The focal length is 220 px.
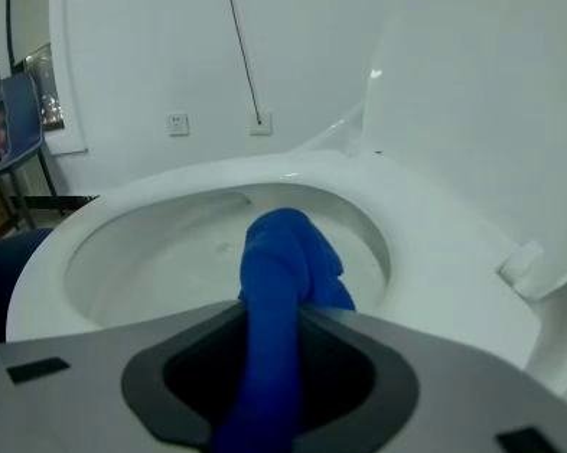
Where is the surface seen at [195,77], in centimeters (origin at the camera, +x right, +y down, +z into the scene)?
(-33.0, -55.5, 66.3)

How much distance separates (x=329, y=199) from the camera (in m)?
0.29

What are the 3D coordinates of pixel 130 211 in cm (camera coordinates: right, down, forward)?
(-18.1, -1.4, 22.5)

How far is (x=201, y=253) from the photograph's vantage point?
12.53 inches

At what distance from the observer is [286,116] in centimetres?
76.7

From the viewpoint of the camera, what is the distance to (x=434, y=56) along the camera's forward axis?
0.20 m

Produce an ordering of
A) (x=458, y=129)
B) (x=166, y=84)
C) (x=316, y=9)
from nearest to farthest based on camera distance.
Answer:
(x=458, y=129)
(x=316, y=9)
(x=166, y=84)

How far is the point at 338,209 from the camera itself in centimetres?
30.6

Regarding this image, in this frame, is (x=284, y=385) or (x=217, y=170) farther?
(x=217, y=170)

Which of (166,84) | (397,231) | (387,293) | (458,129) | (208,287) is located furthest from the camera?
(166,84)

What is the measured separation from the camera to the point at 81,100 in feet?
2.14

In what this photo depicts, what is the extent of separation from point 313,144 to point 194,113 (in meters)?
0.64

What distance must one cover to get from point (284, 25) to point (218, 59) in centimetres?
27.2

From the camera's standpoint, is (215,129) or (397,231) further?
(215,129)

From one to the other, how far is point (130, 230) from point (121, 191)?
0.05m

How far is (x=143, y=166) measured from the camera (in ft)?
2.80

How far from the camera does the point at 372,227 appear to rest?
0.22 m

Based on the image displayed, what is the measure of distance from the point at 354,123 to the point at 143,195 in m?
0.34

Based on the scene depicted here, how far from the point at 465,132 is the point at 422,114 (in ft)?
0.21

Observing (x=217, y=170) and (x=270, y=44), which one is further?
(x=270, y=44)

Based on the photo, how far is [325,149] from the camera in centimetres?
35.4

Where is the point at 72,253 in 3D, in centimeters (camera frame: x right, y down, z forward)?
(-20.3, 3.3, 16.0)

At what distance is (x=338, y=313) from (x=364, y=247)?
0.22 meters
